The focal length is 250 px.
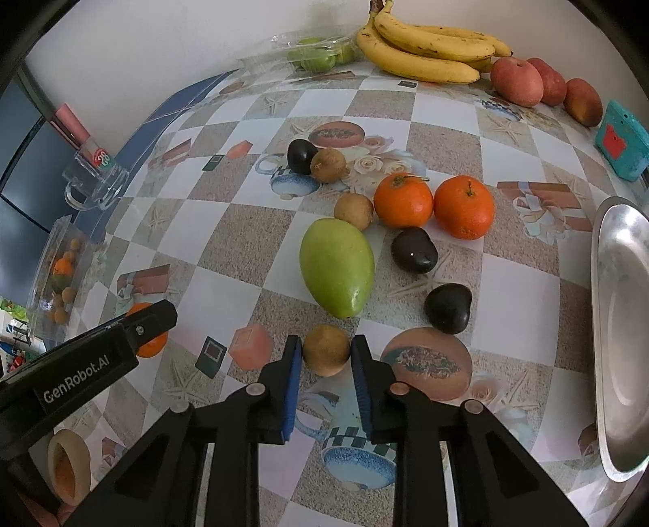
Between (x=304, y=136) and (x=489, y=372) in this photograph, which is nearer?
(x=489, y=372)

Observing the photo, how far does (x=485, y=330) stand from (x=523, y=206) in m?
0.103

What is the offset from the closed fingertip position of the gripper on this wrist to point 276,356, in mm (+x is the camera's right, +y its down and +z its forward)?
(-29, 9, 11)

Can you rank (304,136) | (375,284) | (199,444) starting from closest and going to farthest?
(199,444), (375,284), (304,136)

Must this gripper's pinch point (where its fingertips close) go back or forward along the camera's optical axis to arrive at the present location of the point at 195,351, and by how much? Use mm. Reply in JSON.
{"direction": "forward", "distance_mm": 23}

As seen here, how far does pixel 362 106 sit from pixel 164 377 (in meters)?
0.305

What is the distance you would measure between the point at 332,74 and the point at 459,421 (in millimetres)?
388

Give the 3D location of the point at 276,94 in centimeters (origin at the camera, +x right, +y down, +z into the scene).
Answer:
(-6.1, -23.9, 25.4)

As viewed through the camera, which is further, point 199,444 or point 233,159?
point 233,159

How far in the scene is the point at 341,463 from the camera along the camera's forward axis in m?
0.108

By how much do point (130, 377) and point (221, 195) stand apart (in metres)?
0.188

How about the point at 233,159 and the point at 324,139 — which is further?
the point at 233,159

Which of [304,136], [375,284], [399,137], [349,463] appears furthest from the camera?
[304,136]

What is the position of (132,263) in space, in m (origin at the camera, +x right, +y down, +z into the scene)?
(-0.202, -0.017, 0.207)

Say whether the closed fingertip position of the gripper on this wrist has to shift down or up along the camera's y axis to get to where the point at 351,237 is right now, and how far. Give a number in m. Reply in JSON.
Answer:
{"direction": "up", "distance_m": 0.057}

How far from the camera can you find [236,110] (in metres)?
0.261

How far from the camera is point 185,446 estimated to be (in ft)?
0.167

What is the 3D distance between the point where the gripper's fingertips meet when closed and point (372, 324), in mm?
29

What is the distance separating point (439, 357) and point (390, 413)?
6.5 centimetres

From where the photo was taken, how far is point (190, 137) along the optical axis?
0.269 metres

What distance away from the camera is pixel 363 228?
14.4 centimetres

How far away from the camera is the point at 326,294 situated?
0.392 ft

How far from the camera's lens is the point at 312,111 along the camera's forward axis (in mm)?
223

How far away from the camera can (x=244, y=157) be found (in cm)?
21.9

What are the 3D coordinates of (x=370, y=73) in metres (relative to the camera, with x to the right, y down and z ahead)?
(0.063, -0.273, 0.244)

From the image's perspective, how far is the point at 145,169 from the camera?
283 millimetres
